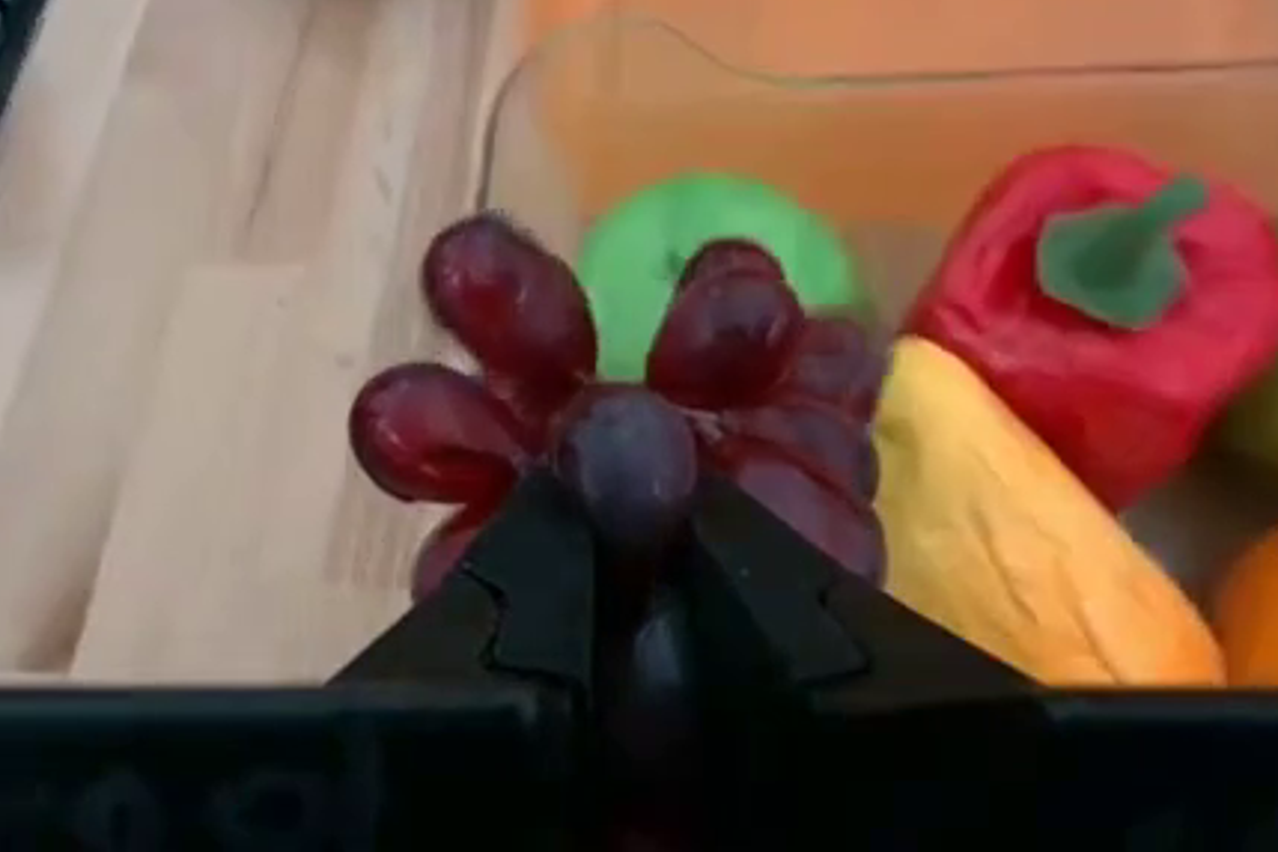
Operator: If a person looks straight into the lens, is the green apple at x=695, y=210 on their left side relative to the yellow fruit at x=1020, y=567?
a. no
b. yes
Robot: a. no
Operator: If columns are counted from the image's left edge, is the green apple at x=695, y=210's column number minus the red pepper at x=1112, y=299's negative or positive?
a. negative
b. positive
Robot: a. negative
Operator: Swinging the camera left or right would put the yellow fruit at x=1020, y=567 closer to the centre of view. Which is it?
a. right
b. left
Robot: a. right
